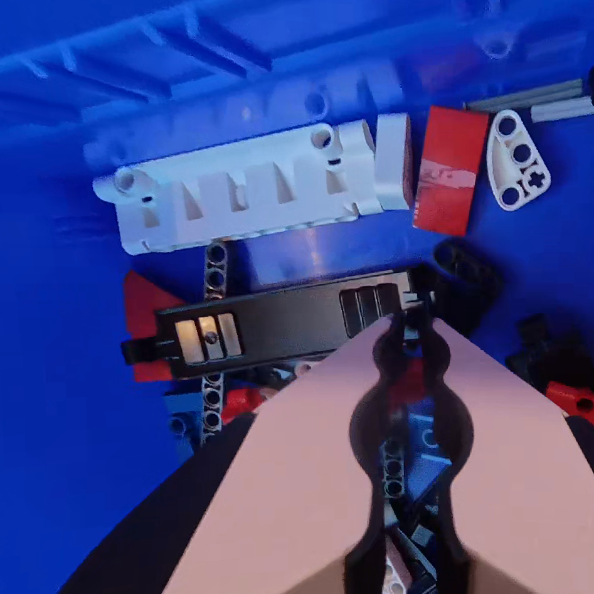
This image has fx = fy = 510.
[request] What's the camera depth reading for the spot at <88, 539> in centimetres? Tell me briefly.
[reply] 16.6cm.
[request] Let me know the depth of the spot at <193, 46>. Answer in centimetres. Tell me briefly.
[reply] Looks like 10.0cm.
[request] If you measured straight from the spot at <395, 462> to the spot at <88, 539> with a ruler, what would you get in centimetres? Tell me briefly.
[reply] Estimated: 9.8cm.
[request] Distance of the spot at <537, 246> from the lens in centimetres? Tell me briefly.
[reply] Approximately 14.1cm.
